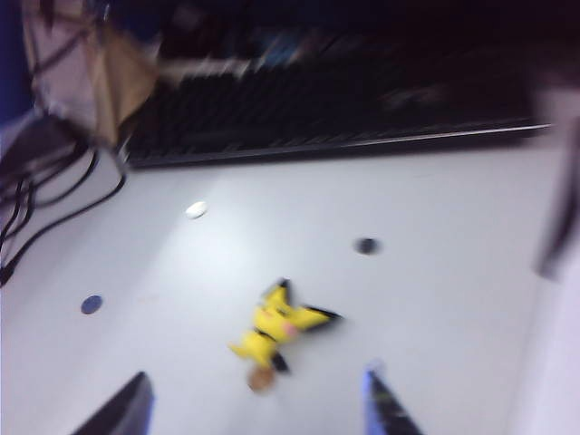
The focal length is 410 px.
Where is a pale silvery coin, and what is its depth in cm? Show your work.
Location: (197, 210)
Opposite edges: (186, 215), (207, 205)
Size in the image = √((207 - 186)² + (215 - 205)²) = 23 px
Physical size ≈ 2.4 cm
Distance = focal length · physical size / size in the image = 410 · 2.4 / 23 = 42.8 cm
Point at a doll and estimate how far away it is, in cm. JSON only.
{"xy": [276, 332], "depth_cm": 29.4}
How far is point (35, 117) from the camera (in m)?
0.524
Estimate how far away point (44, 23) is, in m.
0.511
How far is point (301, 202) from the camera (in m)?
0.404
